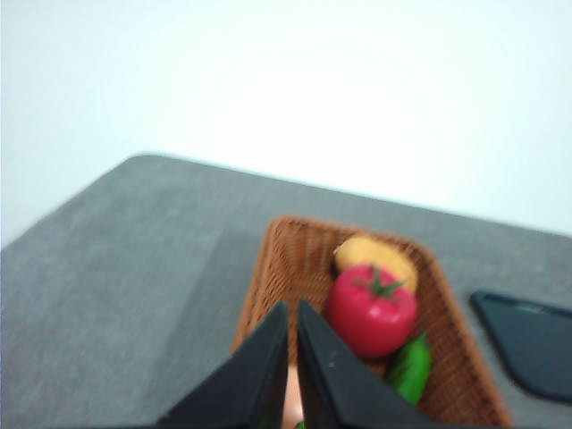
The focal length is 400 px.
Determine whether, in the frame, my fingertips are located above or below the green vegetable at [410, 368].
Above.
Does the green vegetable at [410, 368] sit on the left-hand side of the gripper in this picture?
No.
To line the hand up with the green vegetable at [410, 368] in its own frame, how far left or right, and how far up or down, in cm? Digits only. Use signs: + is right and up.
[10, -17]
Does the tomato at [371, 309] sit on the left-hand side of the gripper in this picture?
No.
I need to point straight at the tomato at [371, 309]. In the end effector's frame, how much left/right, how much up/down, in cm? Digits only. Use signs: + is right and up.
[7, -13]
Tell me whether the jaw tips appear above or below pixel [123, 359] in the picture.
Above.
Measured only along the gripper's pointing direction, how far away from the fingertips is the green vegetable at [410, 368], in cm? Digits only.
17
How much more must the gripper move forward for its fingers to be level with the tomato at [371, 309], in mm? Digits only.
196
